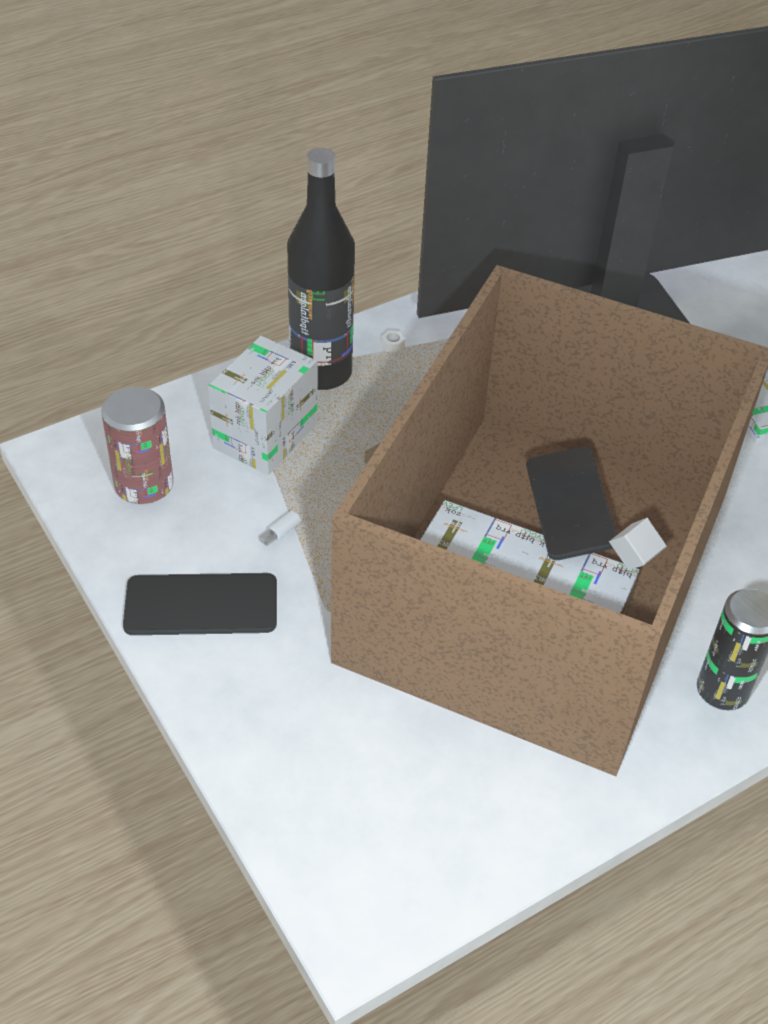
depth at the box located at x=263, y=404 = 1.44 metres
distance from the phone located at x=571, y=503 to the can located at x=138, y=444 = 0.45 metres
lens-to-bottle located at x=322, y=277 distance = 1.48 metres
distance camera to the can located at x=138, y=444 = 1.40 metres
